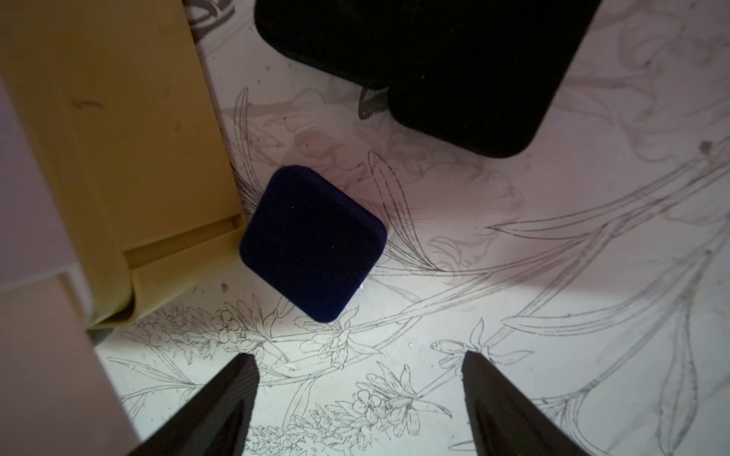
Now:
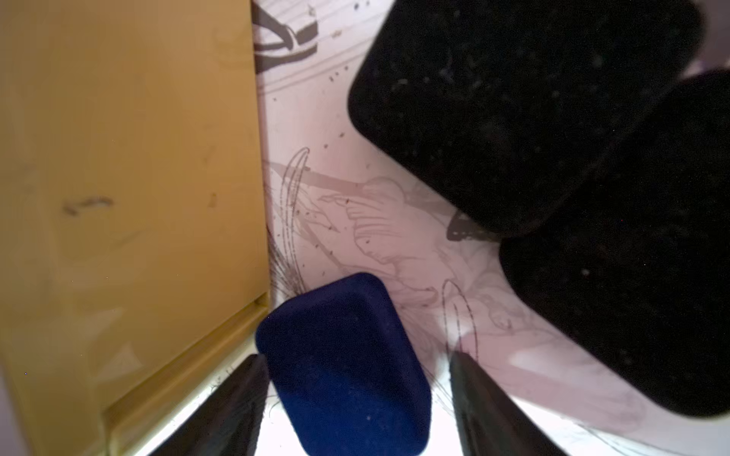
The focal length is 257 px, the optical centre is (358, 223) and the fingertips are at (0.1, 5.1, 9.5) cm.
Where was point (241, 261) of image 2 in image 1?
[212, 181]
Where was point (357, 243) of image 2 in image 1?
[300, 149]
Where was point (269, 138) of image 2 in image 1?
[216, 90]
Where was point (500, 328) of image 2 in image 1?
[415, 174]
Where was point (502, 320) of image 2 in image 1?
[414, 167]
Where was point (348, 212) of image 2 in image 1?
[287, 127]
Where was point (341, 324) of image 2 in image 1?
[295, 196]
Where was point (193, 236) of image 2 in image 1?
[168, 150]
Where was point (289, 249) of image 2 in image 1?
[252, 176]
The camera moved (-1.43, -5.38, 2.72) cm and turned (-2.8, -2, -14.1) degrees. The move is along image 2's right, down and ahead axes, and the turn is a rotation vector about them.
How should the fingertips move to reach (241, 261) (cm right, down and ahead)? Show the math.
In image 1: (212, 181)
Lens distortion: small
Without the rotation = (212, 181) rotated by (2.8, 2, 14.1) degrees = (238, 136)
Disparity in y = 136 − 261 = -125 px
Pixels from centre = 136 − 223 = -87 px
Depth = (focal length × move down − pixels from centre × move ahead) / disparity = (257 × (-5.38) − (-87) × 2.72) / (-125) = (-1382.66 − (-236.64)) / (-125) = -1146.02 / (-125) = 9.2 cm
Right of the camera ≈ -4.2 cm
Down from the camera ≈ 1.2 cm
From the fingertips = (right, down, depth) − fingertips = (-4.2, 1.2, 9.2) − (0.1, 5.1, 9.5) = (-4.3, -3.9, -0.3) cm
If I closed now, would that point be between the fingertips? no
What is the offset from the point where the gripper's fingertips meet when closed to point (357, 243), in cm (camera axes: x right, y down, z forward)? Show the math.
In image 1: (300, 149)
Lens distortion: small
Without the rotation = (300, 149) rotated by (2.8, 2, 14.1) degrees = (330, 125)
Disparity in y = 125 − 243 = -118 px
Pixels from centre = 125 − 223 = -98 px
Depth = (focal length × move down − pixels from centre × move ahead) / disparity = (257 × (-5.38) − (-98) × 2.72) / (-118) = (-1382.66 − (-266.56)) / (-118) = -1116.1 / (-118) = 9.5 cm
Right of the camera = (x − centre x) × depth / focal length = (357 − 358) × 9.5 / 257 = 0.0 cm
Down from the camera = (y − centre y) × depth / focal length = (243 − 223) × 9.5 / 257 = 0.7 cm
From the fingertips = (right, down, depth) − fingertips = (0.0, 0.7, 9.5) − (0.1, 5.1, 9.5) = (-0.1, -4.4, 0.0) cm
If I closed now, would that point be between the fingertips? no
